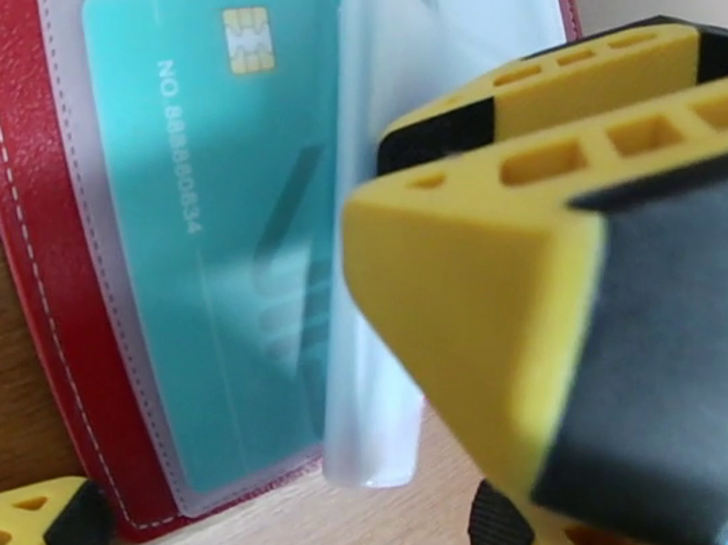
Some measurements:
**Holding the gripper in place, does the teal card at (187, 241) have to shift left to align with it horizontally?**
No

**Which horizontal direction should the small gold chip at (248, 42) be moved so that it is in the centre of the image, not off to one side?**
right

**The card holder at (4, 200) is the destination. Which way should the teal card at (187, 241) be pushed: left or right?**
left

